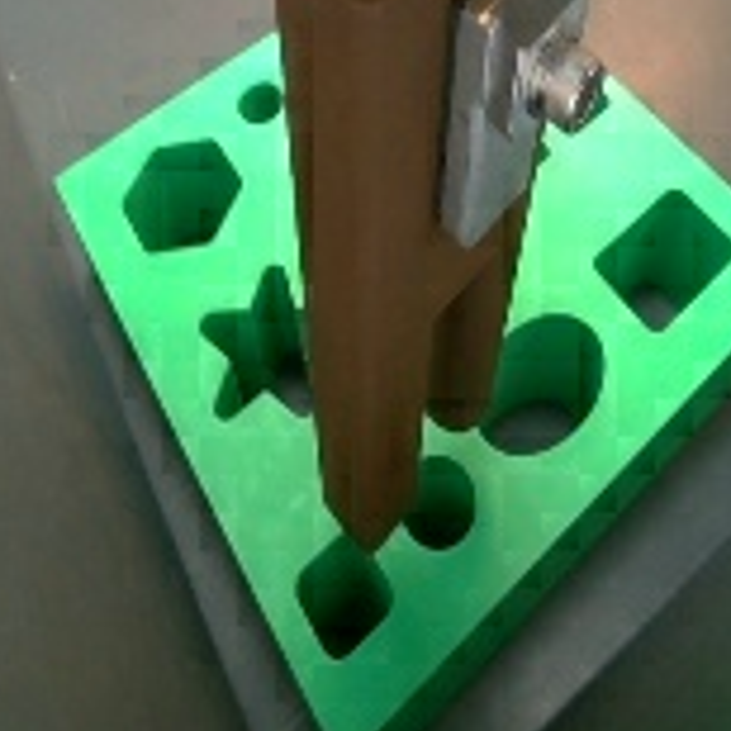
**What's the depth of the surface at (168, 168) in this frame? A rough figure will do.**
0.34 m

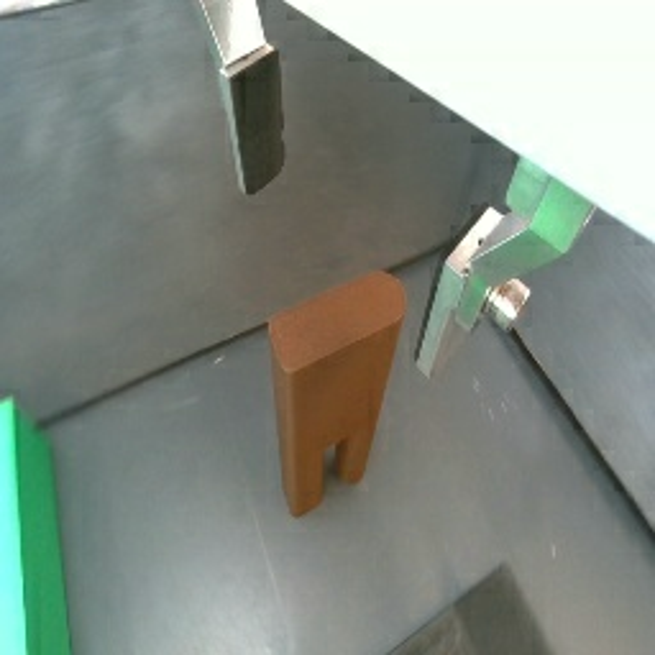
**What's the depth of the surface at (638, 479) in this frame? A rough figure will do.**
0.28 m

